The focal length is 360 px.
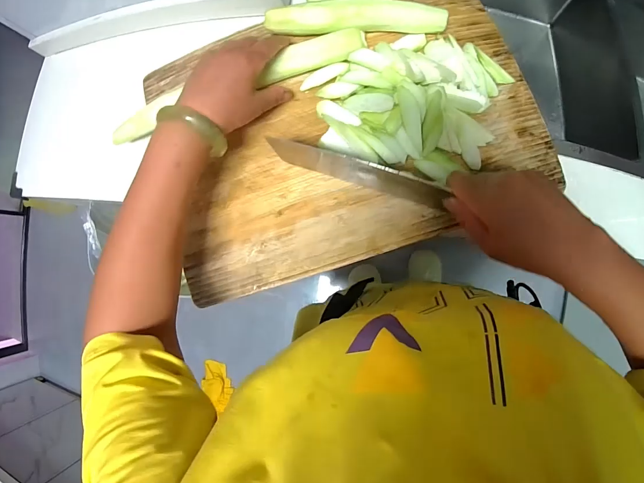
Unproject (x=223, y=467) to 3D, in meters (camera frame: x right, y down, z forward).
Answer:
(-0.055, 0.127, 0.166)

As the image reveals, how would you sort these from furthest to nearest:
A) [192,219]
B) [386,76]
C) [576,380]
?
[192,219] > [386,76] > [576,380]

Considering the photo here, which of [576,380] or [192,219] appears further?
[192,219]

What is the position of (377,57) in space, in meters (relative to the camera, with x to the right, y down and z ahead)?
(0.057, -0.187, 0.326)

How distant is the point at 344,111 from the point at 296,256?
0.15 metres

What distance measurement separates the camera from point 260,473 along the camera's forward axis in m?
0.17

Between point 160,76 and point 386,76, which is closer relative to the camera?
point 386,76

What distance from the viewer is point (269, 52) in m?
0.30

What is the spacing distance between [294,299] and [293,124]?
37.90 inches

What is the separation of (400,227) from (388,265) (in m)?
1.04

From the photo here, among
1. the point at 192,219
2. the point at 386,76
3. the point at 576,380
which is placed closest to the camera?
the point at 576,380

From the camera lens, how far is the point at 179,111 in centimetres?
26.8

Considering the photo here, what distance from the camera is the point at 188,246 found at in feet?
1.22

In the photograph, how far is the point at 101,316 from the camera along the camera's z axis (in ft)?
0.79

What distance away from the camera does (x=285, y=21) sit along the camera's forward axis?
1.099 ft

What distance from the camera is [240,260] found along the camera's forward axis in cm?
36.7

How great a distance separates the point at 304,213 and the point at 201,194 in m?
0.12

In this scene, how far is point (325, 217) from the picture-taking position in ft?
1.18

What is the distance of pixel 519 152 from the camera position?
1.112 ft

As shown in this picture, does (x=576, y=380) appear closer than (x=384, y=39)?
Yes

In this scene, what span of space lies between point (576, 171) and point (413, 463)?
38.3 centimetres

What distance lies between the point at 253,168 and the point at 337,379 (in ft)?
0.79

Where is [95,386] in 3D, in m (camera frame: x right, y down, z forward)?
(-0.155, 0.099, 0.194)
